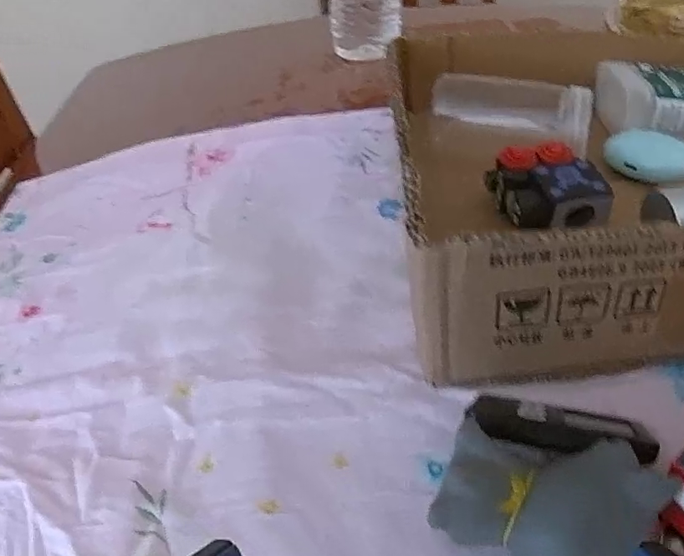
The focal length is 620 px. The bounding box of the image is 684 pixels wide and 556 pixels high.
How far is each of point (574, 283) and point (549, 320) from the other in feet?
0.065

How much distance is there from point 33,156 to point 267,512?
0.451 metres

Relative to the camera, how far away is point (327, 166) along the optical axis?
15.79 inches

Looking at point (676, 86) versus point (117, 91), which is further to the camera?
point (117, 91)

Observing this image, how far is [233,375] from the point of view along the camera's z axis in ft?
0.891

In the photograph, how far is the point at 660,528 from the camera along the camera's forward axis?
16.5 centimetres

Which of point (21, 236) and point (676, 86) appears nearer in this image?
point (676, 86)

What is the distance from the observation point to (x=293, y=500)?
0.730ft

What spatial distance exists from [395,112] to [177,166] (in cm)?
19.4

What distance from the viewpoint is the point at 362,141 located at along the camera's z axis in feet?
1.387

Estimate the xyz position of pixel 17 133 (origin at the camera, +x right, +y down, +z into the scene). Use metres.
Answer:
(-0.329, -0.158, 0.560)

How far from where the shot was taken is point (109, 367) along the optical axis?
28.8 centimetres

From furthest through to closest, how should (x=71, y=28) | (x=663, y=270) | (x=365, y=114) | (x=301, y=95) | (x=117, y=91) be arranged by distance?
(x=71, y=28), (x=117, y=91), (x=301, y=95), (x=365, y=114), (x=663, y=270)

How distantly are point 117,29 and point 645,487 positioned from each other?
1.415 m

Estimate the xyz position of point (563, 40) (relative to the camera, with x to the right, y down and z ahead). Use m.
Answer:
(0.144, -0.170, 0.391)

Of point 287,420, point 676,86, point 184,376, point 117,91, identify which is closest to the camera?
point 287,420

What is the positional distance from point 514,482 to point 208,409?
0.454 ft

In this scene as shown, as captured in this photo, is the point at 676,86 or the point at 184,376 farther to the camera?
the point at 676,86

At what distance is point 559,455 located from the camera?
0.613ft

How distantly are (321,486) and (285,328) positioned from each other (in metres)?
0.087

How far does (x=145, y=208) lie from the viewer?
396mm

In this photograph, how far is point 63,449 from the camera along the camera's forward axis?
0.253m

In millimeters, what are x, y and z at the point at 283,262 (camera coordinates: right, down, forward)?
(-31, -9, 329)
